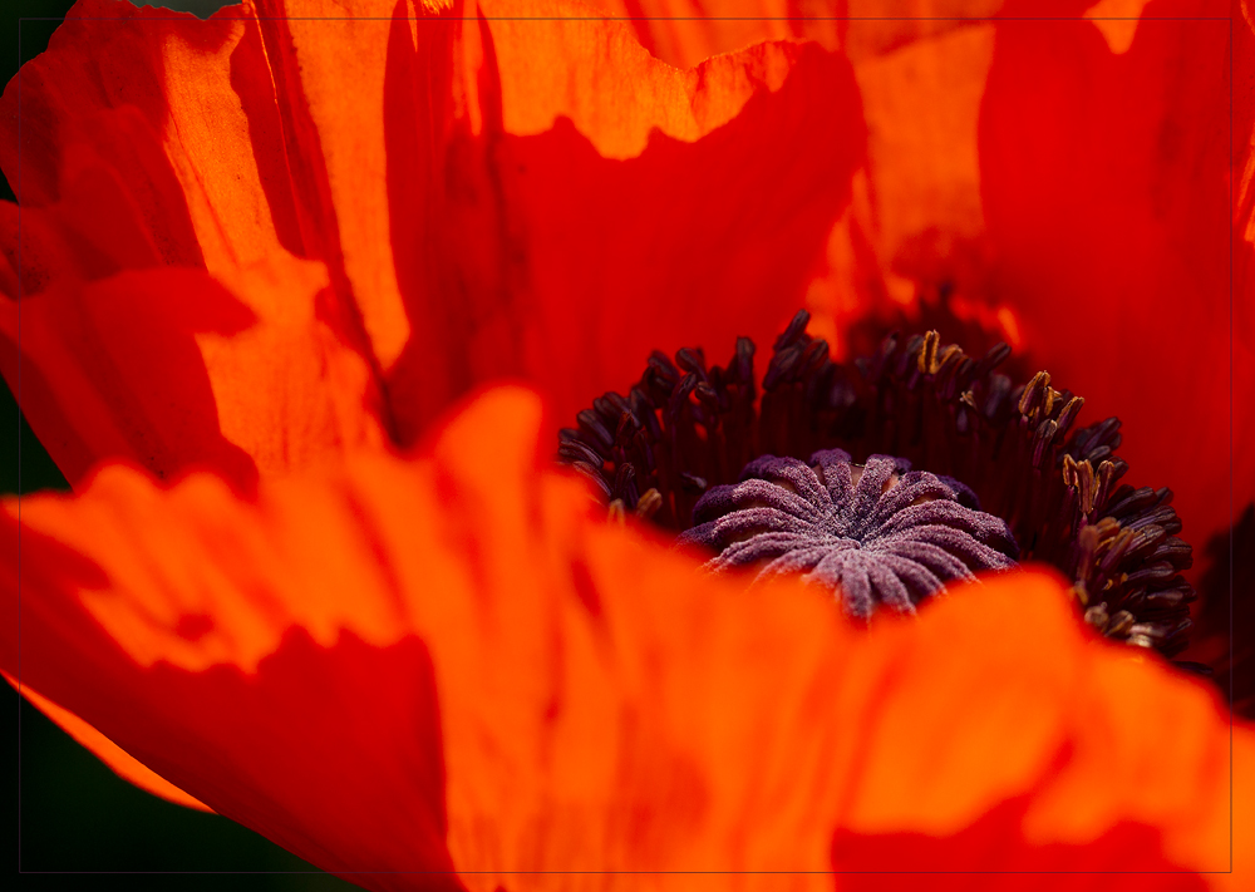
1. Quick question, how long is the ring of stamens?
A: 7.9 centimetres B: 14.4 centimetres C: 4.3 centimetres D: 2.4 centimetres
C: 4.3 centimetres
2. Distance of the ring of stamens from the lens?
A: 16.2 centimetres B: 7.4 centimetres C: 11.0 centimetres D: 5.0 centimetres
A: 16.2 centimetres
